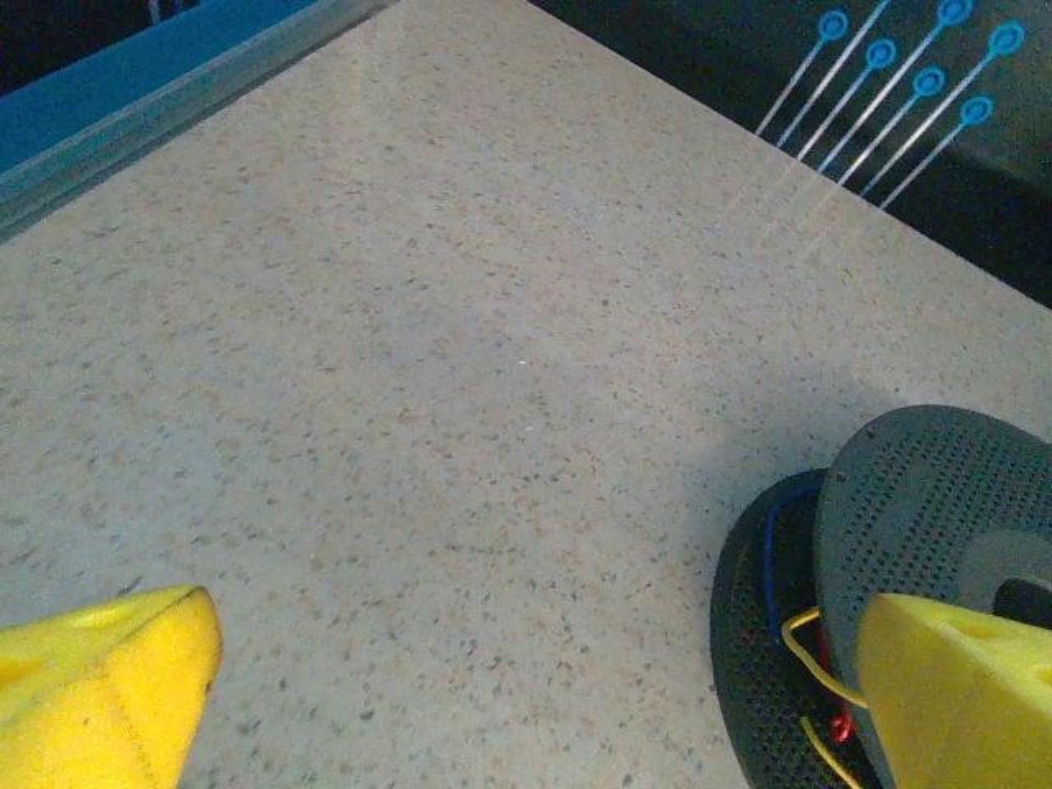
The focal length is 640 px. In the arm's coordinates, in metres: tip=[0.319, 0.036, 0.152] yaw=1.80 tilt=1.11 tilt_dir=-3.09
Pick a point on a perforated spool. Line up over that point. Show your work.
Perforated spool: pixel (937, 493)
Spot straight below the gripper: (385, 736)
Offset right in the image ≈ 0.188 m
Offset up in the image ≈ 0.083 m
Image right, in the arm's axes = (cos(yaw), sin(yaw)) = (cos(1.80), sin(1.80)) = (-0.227, 0.974)
Image up, in the arm's axes = (-sin(yaw), cos(yaw)) = (-0.974, -0.227)
Move = offset right · image right + offset up · image up = 0.188 · (-0.227, 0.974) + 0.083 · (-0.974, -0.227) = (-0.124, 0.164) m
Goal = tip + move = (0.319, 0.036) + (-0.124, 0.164) = (0.195, 0.200) m
Length of the move = √((-0.124)² + 0.164²) = 0.206 m
Lined up already (within 0.02 m)? 0.206 ≥ 0.02, so no
